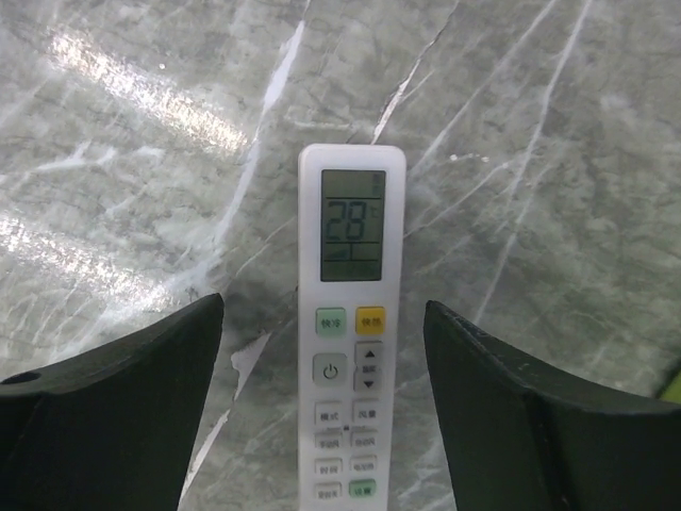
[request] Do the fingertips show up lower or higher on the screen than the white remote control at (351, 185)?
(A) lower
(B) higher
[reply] (A) lower
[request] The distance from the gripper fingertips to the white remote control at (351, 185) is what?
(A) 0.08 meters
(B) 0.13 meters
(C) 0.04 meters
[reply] (C) 0.04 meters
